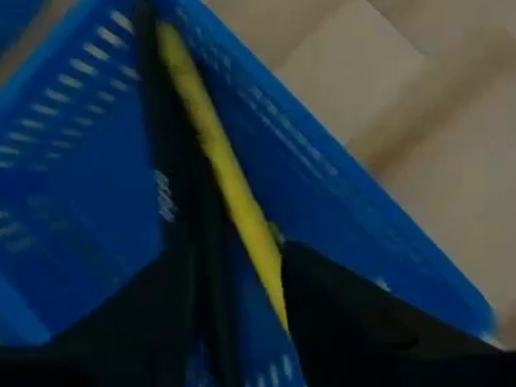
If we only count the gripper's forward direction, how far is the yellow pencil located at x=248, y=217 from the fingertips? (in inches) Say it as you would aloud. Two inches
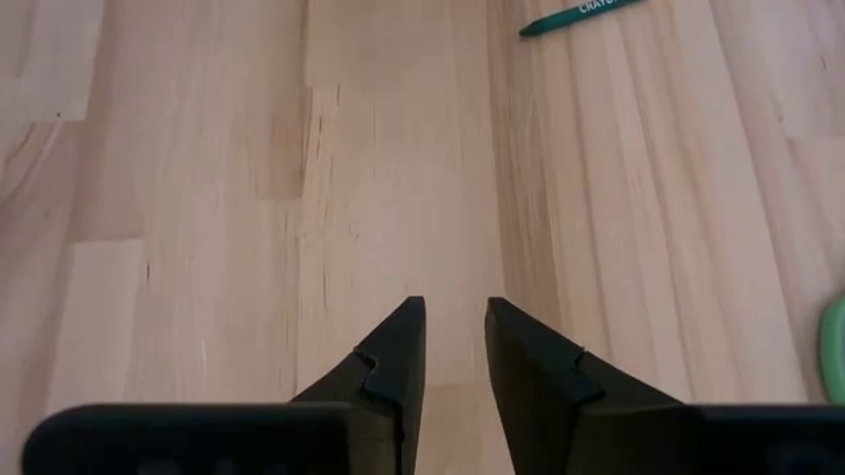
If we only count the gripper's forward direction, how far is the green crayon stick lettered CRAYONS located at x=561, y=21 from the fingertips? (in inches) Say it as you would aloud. Eight inches
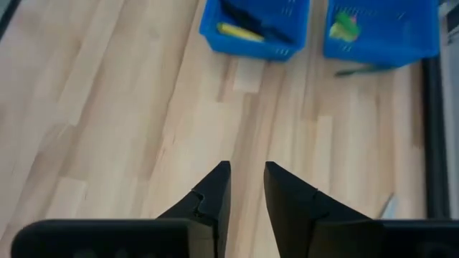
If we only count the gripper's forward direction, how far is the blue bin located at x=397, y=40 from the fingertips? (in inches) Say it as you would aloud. Twelve inches
